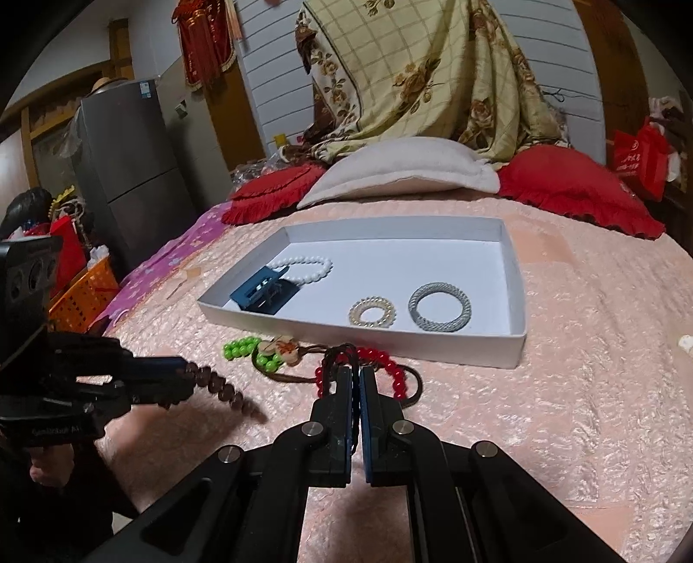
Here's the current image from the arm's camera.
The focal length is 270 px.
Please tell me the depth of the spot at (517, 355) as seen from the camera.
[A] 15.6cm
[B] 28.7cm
A
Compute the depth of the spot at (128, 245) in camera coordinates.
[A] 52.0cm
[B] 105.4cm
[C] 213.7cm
B
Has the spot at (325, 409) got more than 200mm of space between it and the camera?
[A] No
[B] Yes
A
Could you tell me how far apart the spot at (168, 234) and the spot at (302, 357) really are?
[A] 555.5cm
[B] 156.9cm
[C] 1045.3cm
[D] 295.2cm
B
